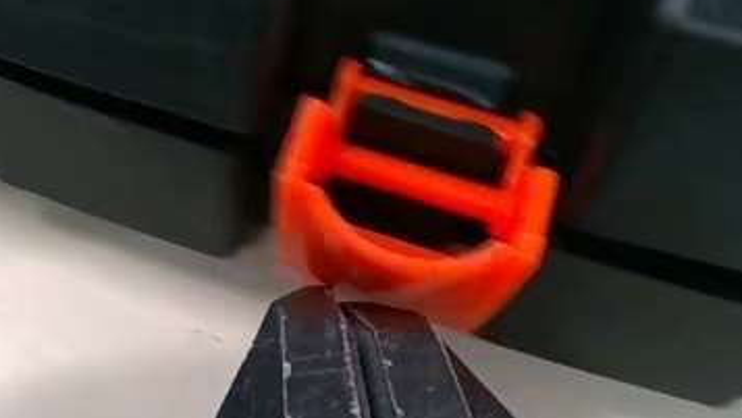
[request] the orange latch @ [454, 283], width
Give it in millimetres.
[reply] Approximately 27 millimetres.
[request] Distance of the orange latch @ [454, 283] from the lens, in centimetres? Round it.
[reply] The depth is 8 centimetres.
